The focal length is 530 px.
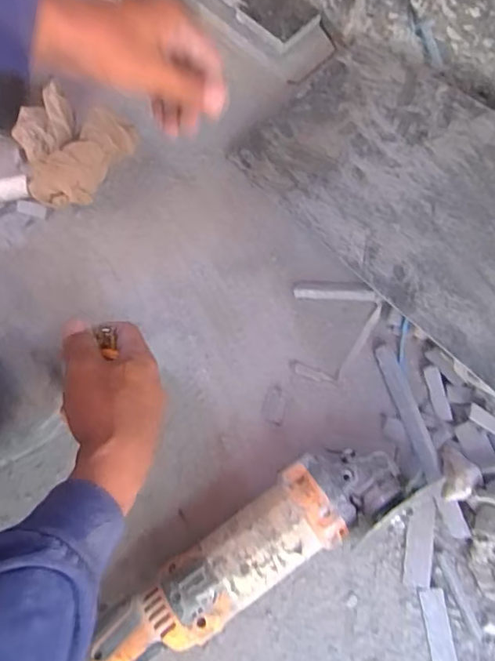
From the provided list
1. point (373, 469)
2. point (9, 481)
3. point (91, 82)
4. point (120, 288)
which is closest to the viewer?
point (373, 469)

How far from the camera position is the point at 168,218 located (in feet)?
1.99

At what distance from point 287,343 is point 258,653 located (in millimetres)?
287

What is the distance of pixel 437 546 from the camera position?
1.637 ft

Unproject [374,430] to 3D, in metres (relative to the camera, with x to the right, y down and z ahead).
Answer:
(0.127, 0.100, 0.531)

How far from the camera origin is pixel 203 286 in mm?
581

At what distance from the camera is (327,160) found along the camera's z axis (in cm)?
56.9

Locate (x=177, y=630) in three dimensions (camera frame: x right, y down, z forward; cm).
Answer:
(-5.6, 23.7, 42.3)

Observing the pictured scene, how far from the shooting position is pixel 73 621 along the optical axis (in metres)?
0.29

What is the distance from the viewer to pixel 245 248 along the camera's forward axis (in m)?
0.59

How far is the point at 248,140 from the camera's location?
0.61m

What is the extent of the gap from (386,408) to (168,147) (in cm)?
38.8

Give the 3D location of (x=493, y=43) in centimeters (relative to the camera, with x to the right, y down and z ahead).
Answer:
(24.6, -28.7, 52.7)

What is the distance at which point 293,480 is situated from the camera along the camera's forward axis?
0.46 m

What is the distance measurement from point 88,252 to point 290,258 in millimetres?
225

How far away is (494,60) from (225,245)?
1.100 ft

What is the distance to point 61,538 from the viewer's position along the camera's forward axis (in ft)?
0.96

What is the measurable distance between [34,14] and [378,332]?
1.351 feet

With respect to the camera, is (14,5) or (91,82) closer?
(14,5)

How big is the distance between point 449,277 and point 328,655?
35.3 centimetres

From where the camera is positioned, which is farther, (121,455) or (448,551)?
(448,551)

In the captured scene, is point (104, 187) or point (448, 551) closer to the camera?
point (448, 551)

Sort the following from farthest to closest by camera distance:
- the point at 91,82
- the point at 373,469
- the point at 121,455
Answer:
the point at 91,82 > the point at 373,469 > the point at 121,455
